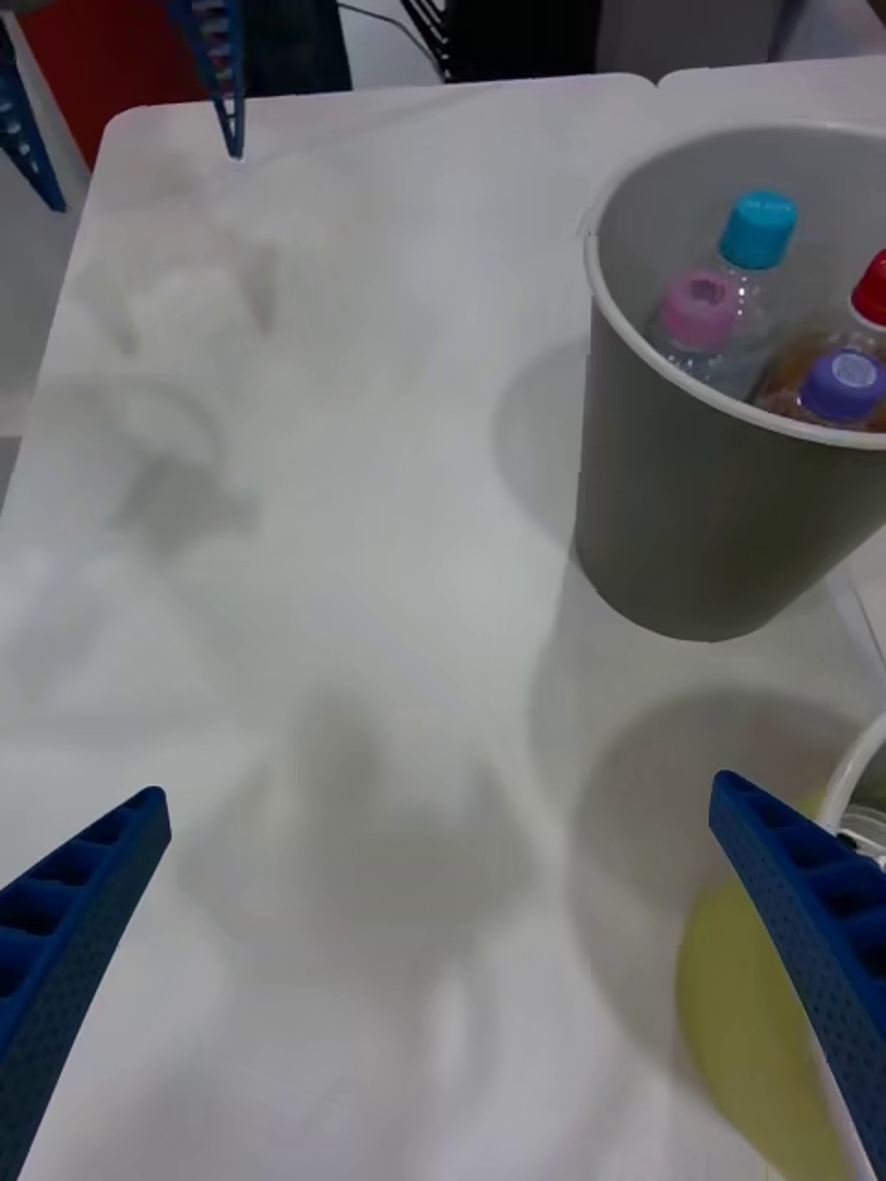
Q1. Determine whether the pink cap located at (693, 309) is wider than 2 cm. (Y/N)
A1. Y

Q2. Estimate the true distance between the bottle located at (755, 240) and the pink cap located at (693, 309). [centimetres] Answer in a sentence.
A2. The pink cap located at (693, 309) lies at a distance from the bottle located at (755, 240) of about 7.2 cm.

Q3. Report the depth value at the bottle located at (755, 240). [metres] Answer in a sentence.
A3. The camera is separated from the bottle located at (755, 240) by 0.342 m.

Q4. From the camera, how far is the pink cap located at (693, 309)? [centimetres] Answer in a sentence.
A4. The range from the camera to the pink cap located at (693, 309) is 30.8 cm.

